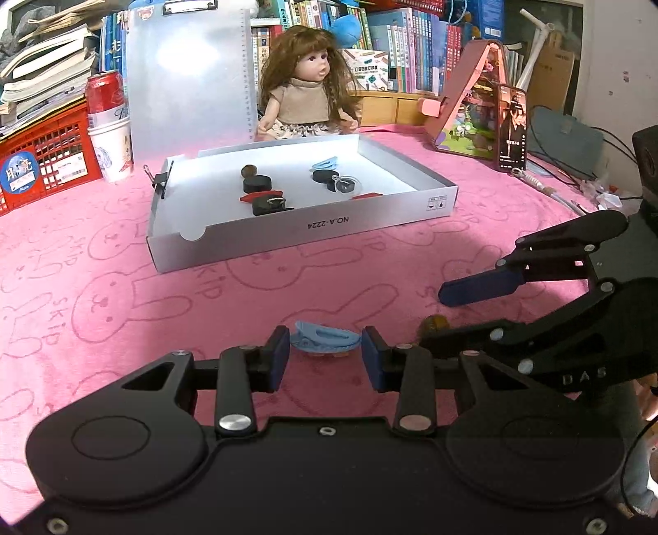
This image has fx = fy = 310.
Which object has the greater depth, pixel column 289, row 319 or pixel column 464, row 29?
pixel column 464, row 29
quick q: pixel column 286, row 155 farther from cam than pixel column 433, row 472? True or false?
true
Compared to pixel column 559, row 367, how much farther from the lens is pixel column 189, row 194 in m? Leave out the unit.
0.241
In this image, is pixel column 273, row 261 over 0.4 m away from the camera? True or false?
false
